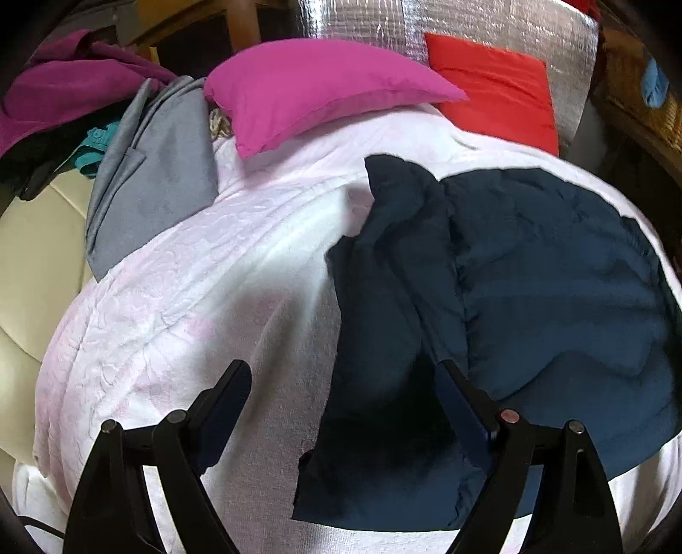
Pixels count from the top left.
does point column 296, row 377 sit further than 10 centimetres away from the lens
yes
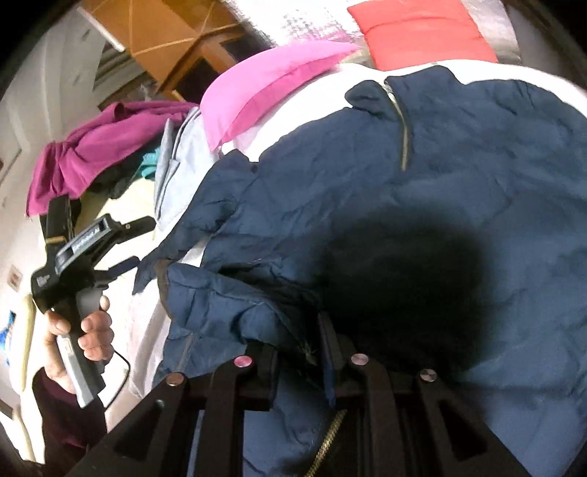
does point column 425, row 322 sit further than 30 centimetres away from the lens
no
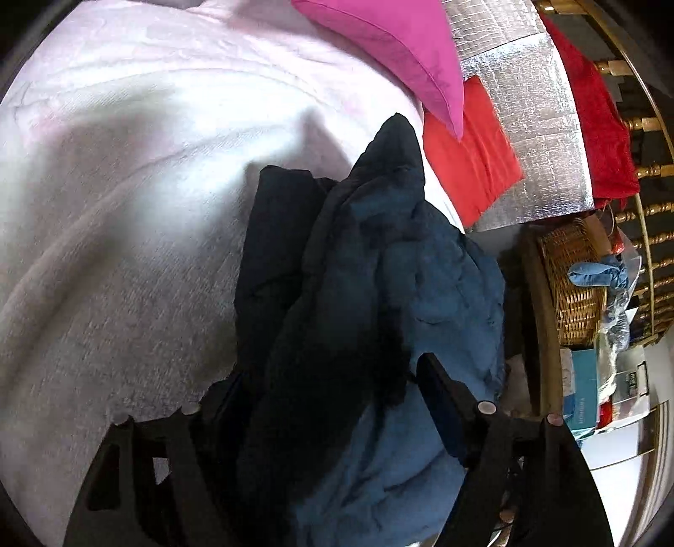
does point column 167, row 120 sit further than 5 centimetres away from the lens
yes
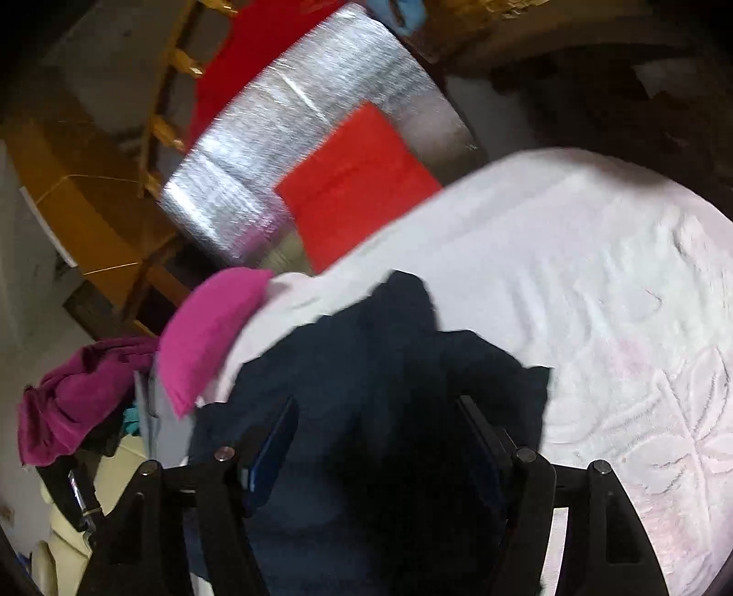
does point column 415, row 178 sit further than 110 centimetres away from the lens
no
